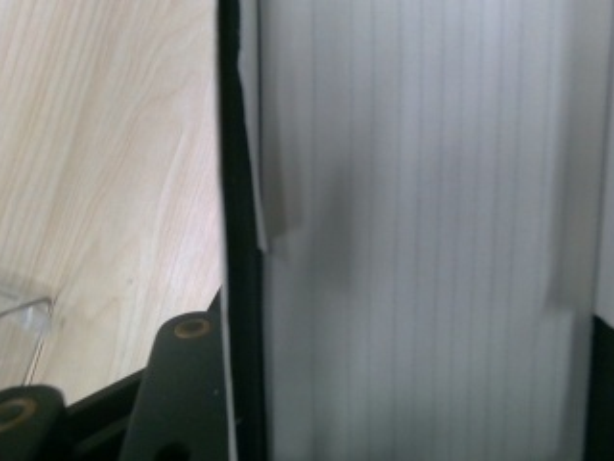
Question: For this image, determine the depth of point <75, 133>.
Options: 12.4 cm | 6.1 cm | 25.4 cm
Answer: 25.4 cm

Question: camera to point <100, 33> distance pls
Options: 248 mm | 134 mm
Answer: 248 mm

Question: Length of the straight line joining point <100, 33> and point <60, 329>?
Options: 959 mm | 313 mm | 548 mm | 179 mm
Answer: 179 mm

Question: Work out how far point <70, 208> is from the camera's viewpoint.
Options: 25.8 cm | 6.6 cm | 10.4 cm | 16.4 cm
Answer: 25.8 cm

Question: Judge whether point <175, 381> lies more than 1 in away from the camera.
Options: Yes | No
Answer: Yes

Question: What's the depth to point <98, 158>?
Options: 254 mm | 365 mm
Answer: 254 mm

